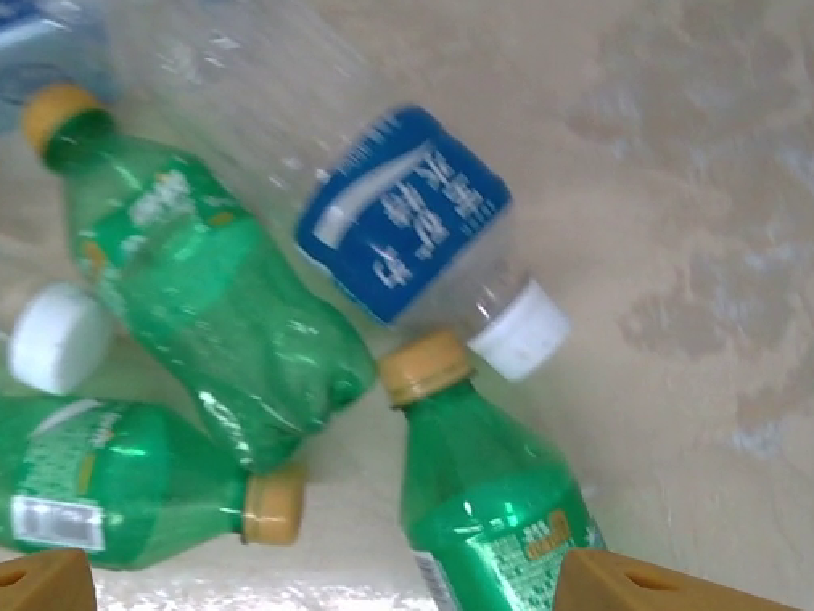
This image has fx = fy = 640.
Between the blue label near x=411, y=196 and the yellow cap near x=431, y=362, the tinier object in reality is the yellow cap.
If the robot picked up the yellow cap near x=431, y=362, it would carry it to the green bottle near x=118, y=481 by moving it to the left in the frame.
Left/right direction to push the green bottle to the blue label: right.
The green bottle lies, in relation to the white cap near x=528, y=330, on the left side of it in the image.
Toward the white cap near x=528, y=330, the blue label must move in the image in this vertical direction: down.
